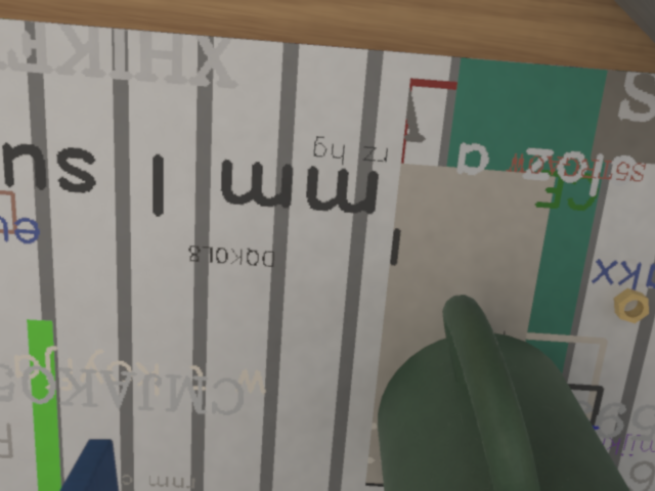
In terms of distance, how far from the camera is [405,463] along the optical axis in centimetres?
21.1

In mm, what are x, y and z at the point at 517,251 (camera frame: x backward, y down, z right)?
(-241, 2, 62)

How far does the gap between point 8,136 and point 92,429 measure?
105mm

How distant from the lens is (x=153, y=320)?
250 millimetres

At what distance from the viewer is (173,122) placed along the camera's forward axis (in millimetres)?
228

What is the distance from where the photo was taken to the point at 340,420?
26.3 centimetres

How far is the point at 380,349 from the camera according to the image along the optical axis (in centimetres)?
25.4

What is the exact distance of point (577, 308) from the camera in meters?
0.248

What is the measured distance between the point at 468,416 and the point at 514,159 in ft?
0.266

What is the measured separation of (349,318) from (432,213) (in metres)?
0.045

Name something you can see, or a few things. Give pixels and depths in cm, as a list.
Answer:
- nut (637, 311): 24.6 cm
- mug (446, 426): 20.8 cm

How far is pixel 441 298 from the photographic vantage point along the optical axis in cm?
24.7

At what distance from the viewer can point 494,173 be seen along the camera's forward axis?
23.3 centimetres

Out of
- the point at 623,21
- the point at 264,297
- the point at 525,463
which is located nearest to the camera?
the point at 525,463

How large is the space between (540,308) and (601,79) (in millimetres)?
77

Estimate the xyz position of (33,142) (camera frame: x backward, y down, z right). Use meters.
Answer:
(-0.230, -0.031, -0.090)

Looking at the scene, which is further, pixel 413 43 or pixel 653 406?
pixel 653 406

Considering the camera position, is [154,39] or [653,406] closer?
[154,39]
